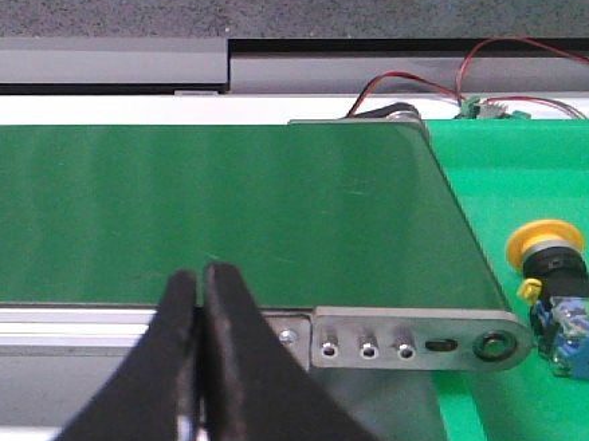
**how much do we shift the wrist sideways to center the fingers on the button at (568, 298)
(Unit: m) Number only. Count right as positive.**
0.168

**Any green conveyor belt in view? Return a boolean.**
true

